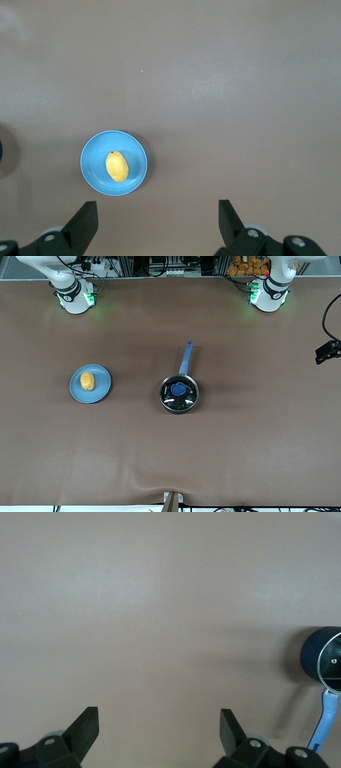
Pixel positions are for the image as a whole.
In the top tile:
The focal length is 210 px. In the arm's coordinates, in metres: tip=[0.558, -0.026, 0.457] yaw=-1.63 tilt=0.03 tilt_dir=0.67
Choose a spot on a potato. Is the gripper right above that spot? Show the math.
Potato: pixel (117, 166)
Going straight down, the gripper lands at: (169, 134)
Error right in the image ≈ -0.143 m
Error up in the image ≈ -0.082 m
Image right, in the arm's axes = (cos(yaw), sin(yaw)) = (cos(-1.63), sin(-1.63)) = (-0.059, -0.998)
Image up, in the arm's axes = (-sin(yaw), cos(yaw)) = (0.998, -0.059)
Move = error right · image right + error up · image up = -0.143 · (-0.059, -0.998) + (-0.082) · (0.998, -0.059) = (-0.073, 0.148) m
Target = tip + move = (0.558, -0.026) + (-0.073, 0.148) = (0.485, 0.122) m
Length of the move = √((-0.073)² + 0.148²) = 0.165 m
Lined up (within 0.02 m)? 0.165 ≥ 0.02, so no
